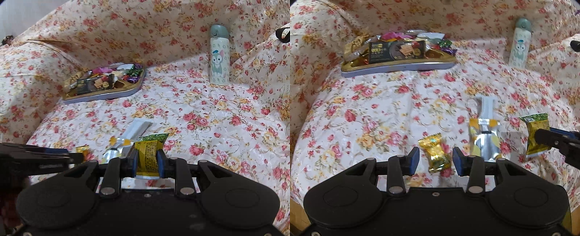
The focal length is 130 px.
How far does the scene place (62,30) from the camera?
1.212 ft

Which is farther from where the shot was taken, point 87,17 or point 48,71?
point 48,71

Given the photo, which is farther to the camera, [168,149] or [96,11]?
[96,11]

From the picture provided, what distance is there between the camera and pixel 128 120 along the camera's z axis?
0.317m

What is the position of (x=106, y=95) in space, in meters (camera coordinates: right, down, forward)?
(-0.126, -0.071, 0.387)

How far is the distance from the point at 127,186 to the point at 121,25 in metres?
0.462

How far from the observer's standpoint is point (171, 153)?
9.21 inches

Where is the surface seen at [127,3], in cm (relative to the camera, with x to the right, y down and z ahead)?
(-6.7, -36.6, 31.0)

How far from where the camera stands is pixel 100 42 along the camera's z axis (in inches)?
17.25

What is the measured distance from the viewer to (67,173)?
0.067 metres

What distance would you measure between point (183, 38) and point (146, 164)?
17.23 inches

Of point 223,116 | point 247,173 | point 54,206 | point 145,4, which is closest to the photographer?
point 54,206

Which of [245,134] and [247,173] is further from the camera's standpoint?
[245,134]

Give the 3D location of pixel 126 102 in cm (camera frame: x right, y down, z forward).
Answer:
(-6.1, -4.5, 37.0)

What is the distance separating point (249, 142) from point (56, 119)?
532mm

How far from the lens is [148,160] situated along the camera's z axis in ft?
0.447

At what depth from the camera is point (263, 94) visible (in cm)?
26.2

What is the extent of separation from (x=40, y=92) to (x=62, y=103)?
0.109m

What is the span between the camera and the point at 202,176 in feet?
0.247

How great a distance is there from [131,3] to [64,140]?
44.8 cm

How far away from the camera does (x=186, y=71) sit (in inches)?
18.59

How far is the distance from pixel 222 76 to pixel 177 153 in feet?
0.945

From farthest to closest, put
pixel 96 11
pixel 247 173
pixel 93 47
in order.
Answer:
pixel 93 47
pixel 96 11
pixel 247 173
